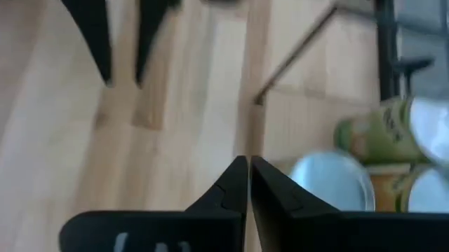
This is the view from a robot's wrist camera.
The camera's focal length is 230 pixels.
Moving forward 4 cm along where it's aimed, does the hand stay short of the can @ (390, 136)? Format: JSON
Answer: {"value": true}
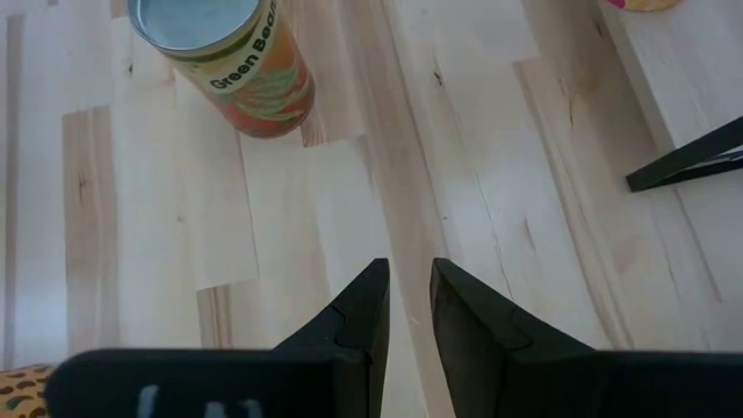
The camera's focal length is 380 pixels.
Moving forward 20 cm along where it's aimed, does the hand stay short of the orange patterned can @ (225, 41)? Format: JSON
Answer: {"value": false}
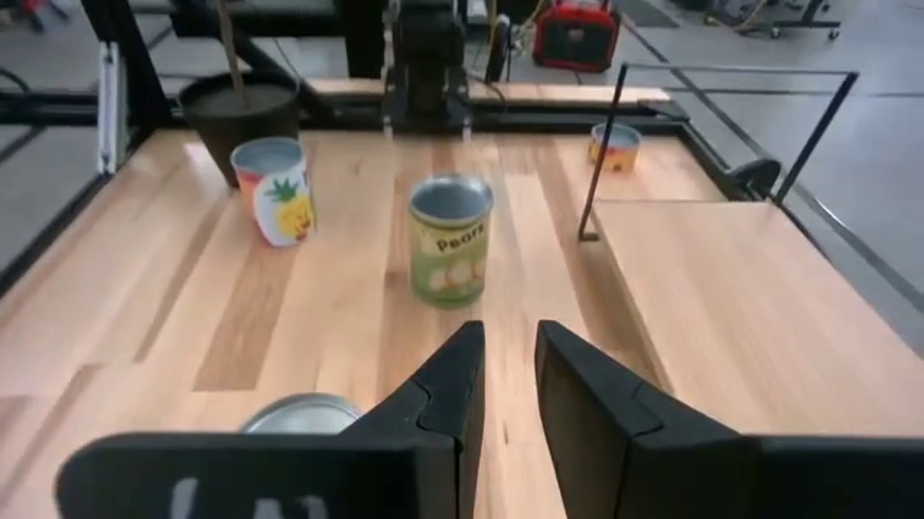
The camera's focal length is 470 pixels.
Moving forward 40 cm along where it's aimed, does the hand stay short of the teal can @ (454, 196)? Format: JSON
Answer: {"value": false}
